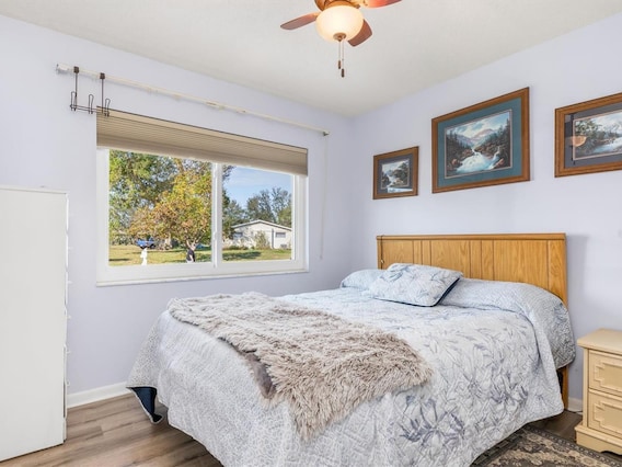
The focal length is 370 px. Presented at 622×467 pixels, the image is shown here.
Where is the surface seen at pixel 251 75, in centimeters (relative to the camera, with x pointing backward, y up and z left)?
(-315, 136, 51)

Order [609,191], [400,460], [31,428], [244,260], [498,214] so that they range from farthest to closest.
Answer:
[244,260] > [498,214] > [609,191] > [31,428] > [400,460]

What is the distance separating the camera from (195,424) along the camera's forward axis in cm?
167

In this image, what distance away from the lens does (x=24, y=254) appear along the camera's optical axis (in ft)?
6.53

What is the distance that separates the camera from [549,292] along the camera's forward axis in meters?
2.53

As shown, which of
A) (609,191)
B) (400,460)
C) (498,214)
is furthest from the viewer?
(498,214)

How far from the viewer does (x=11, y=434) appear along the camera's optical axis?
1.93m

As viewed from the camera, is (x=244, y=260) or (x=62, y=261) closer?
(x=62, y=261)

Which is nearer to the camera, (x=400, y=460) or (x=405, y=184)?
(x=400, y=460)

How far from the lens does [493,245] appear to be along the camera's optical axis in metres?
2.88

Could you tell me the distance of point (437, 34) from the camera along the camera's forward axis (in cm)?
252

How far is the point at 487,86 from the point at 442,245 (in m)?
1.35

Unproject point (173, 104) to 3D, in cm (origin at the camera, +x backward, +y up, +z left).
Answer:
(-301, 106, 114)

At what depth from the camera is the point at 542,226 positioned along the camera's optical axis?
2.66 meters

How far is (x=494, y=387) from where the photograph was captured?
1810mm

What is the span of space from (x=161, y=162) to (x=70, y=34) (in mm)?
1047

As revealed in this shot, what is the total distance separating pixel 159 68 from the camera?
9.62 ft

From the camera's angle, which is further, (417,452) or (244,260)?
(244,260)

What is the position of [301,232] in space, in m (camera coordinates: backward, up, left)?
(-3.93, 0.01, 0.10)

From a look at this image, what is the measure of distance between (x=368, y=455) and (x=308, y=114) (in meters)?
3.32

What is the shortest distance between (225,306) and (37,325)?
40.0 inches

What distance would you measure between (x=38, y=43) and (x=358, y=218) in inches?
123

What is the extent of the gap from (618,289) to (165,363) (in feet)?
9.02
